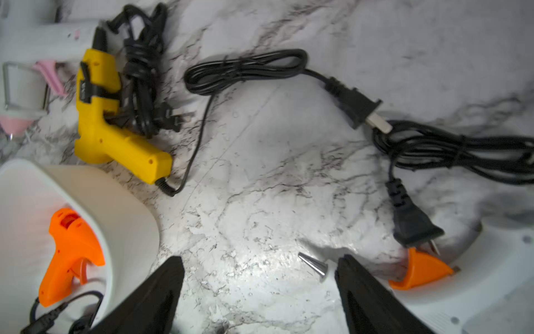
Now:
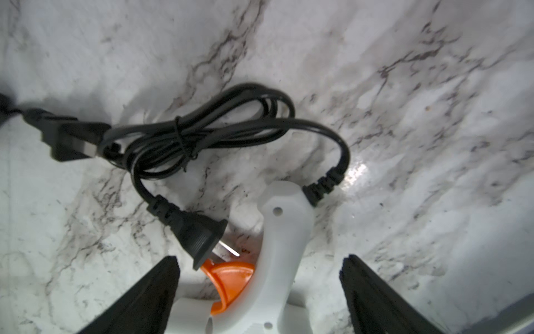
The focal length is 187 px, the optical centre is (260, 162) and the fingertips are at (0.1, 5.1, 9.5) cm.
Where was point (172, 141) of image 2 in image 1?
[440, 148]
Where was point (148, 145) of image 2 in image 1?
[421, 143]
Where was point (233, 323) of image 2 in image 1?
[420, 302]
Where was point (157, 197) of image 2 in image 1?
[398, 181]
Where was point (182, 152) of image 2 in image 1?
[432, 159]
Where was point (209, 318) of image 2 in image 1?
[390, 289]
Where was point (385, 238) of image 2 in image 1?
out of view
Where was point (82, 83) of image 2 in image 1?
[367, 75]
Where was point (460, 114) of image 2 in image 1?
out of view
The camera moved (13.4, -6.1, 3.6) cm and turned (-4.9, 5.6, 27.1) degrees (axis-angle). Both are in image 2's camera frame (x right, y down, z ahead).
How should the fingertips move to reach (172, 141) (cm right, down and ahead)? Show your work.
In image 1: (440, 148)
Lens distortion: small
Without the rotation = (440, 148) rotated by (4.9, -5.6, -27.1) degrees = (385, 62)
Parallax in x = 385 - 172 = 213 px
Pixels from centre = 385 - 260 = 125 px
Depth = (focal length × move right - pixels from centre × move ahead) / parallax = (187 × 13.4 - 125 × 3.6) / 213 = (2505.8 - 450) / 213 = 2055.8 / 213 = 9.7 cm
Right of the camera = (x - centre x) × depth / focal length = (172 - 260) × 9.7 / 187 = -4.6 cm
Down from the camera = (y - centre y) × depth / focal length = (141 - 162) × 9.7 / 187 = -1.1 cm
Offset = (right, down, depth) - fingertips = (-4.6, -1.1, 9.7) - (0.1, 5.1, 9.5) = (-4.7, -6.2, 0.2) cm
Between the fingers? no
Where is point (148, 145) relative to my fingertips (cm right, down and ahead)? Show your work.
In image 1: (421, 143)
Lens distortion: small
Without the rotation = (421, 143) rotated by (4.9, -5.6, -27.1) degrees = (368, 65)
Parallax in x = 368 - 148 = 220 px
Pixels from centre = 368 - 260 = 108 px
Depth = (focal length × move right - pixels from centre × move ahead) / parallax = (187 × 13.4 - 108 × 3.6) / 220 = (2505.8 - 388.8) / 220 = 2117 / 220 = 9.6 cm
Right of the camera = (x - centre x) × depth / focal length = (148 - 260) × 9.6 / 187 = -5.7 cm
Down from the camera = (y - centre y) × depth / focal length = (145 - 162) × 9.6 / 187 = -0.9 cm
Offset = (right, down, depth) - fingertips = (-5.7, -0.9, 9.6) - (0.1, 5.1, 9.5) = (-5.8, -6.0, 0.1) cm
Between the fingers? no
